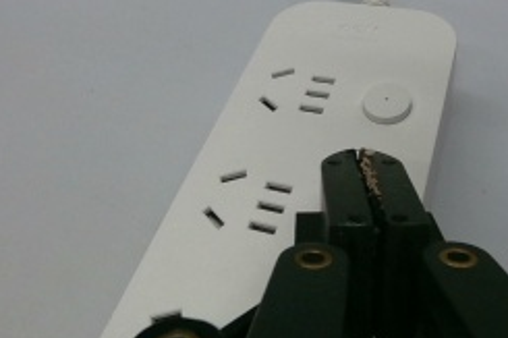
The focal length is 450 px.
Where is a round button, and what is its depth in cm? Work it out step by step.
Position in the image: (386, 104)
Opposite edges: (361, 103), (411, 103)
Span in the image = 411 - 361 = 50 px
Actual span ~ 1.5 cm
Depth = focal length * actual span / span in the image = 450 * 1.5 / 50 = 13.5 cm
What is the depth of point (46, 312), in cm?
14.6
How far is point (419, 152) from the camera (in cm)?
12.5
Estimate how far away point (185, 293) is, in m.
0.11
